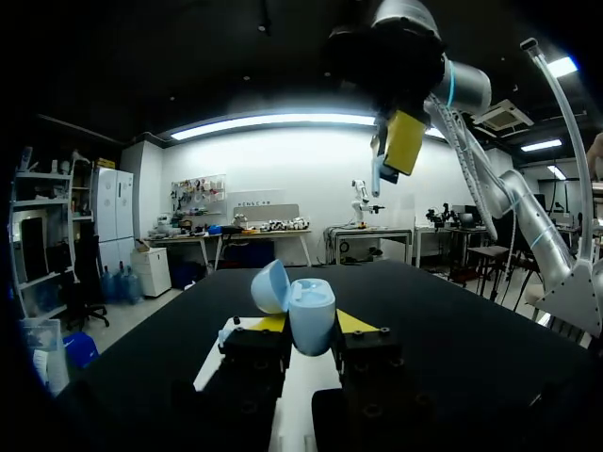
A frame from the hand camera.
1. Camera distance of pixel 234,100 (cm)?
Close to 245.1 cm.
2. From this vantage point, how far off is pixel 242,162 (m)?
Looks like 2.966 m.
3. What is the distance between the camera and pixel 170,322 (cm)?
26.8 cm from the camera.
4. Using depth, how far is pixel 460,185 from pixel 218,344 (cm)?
It's about 439.7 cm.
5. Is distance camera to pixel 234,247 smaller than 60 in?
no
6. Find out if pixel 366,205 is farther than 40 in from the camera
yes
